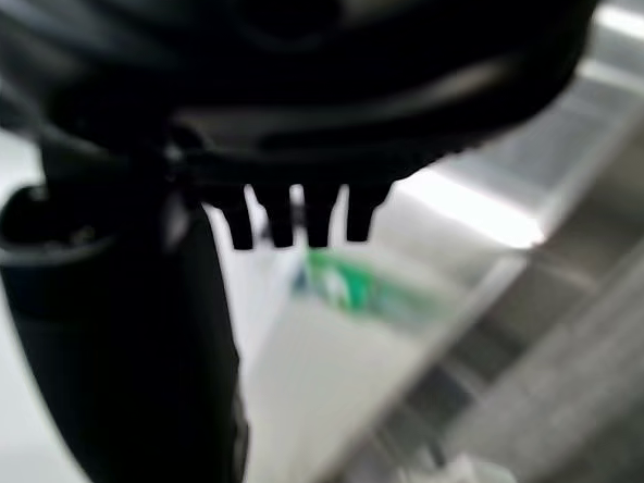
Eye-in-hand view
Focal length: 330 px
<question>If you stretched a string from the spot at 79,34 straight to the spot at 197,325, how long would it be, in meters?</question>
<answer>About 0.051 meters, straight-line.</answer>
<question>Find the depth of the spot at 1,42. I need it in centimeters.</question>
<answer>I'd estimate 4.3 centimeters.</answer>
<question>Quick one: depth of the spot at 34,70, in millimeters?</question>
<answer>About 44 millimeters.</answer>
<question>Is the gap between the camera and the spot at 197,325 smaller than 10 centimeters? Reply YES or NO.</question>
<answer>YES</answer>
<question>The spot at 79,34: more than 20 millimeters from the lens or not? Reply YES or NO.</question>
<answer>YES</answer>
